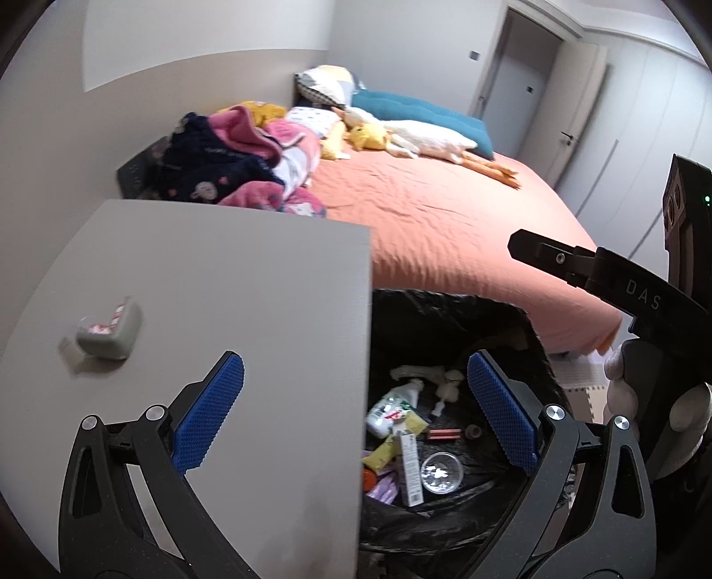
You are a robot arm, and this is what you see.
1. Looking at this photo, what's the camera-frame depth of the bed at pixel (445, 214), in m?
0.997 m
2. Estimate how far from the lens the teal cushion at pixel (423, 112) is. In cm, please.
152.3 cm
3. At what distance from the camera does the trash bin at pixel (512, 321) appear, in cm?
43.6 cm
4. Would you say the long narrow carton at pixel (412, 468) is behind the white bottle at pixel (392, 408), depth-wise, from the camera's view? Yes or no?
no
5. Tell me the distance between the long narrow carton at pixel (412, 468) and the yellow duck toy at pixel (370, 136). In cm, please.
134.5 cm
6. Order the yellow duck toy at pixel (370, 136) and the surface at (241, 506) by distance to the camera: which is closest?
the surface at (241, 506)
